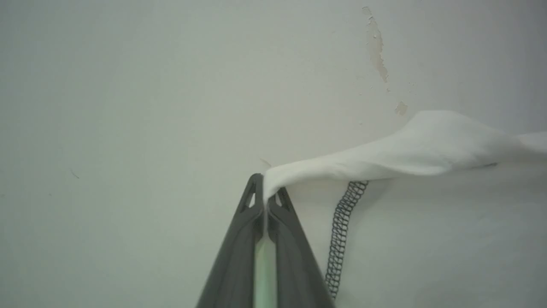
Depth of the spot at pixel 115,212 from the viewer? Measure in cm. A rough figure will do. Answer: 17 cm.
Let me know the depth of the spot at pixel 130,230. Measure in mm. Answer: 165 mm.
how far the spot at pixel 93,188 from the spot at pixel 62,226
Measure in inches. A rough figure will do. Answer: 4 in.
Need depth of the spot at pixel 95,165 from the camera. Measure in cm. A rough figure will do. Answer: 17 cm.
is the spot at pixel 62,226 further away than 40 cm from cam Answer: No.
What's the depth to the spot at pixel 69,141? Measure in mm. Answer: 169 mm.
